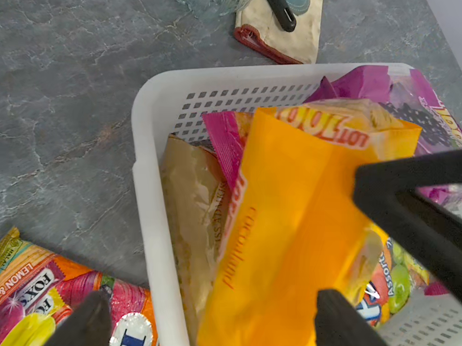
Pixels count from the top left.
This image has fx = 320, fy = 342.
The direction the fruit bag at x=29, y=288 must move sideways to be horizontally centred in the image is right.
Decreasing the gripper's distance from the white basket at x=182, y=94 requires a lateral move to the left.
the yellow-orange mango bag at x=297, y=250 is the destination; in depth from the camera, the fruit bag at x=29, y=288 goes closer
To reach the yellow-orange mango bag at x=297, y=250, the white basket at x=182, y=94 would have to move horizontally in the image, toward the right.
